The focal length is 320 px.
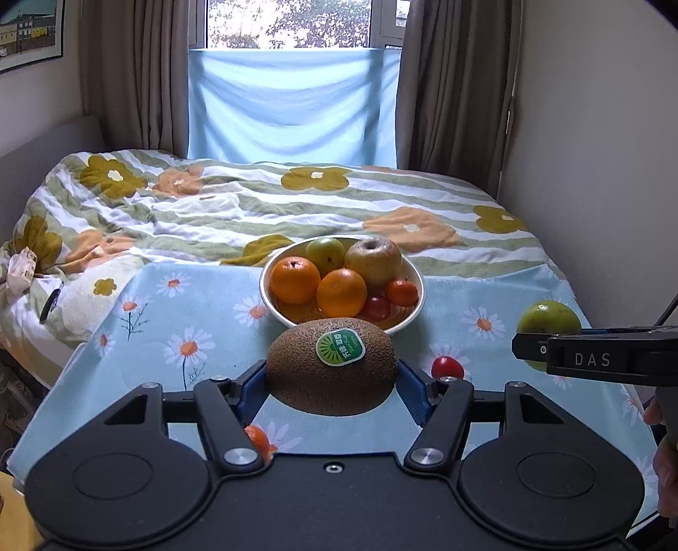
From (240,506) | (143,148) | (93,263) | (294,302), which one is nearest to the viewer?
(240,506)

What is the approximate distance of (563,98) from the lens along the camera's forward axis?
0.784 meters

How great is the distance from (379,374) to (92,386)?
0.335 meters

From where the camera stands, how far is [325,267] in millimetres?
404

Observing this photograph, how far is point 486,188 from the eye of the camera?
4.641 ft

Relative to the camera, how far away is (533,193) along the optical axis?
3.633 feet

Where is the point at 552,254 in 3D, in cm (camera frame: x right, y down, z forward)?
(84.8, -15.2, 100.6)

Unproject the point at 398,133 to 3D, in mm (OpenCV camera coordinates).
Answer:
(327, -806, 1425)

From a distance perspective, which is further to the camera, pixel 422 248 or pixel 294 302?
pixel 422 248

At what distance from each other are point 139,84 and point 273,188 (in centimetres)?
101.6

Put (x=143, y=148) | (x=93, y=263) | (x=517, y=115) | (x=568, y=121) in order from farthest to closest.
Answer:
(x=143, y=148), (x=517, y=115), (x=568, y=121), (x=93, y=263)

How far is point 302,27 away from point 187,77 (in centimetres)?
64.3

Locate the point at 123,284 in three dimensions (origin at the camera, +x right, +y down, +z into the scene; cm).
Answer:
(-54.1, -2.4, 68.3)

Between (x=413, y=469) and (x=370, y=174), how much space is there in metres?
1.265

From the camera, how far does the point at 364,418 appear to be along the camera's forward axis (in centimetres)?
28.2

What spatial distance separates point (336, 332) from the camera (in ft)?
0.445

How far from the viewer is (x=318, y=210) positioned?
1.007m

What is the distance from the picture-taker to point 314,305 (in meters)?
0.385

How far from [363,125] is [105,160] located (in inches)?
50.58

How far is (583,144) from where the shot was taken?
29.31 inches

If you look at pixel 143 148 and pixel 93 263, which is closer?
pixel 93 263

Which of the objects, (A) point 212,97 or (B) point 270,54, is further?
(A) point 212,97

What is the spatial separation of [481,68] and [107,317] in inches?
65.25
